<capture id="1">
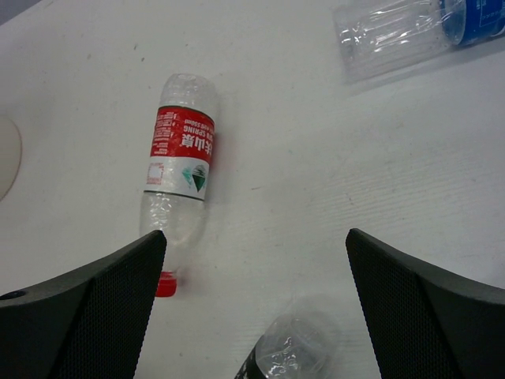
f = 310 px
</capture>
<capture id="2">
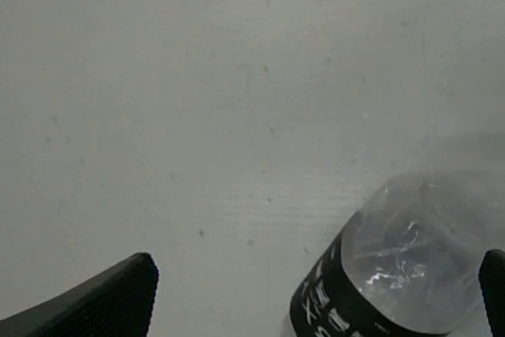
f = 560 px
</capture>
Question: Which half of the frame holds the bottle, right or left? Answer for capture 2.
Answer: right

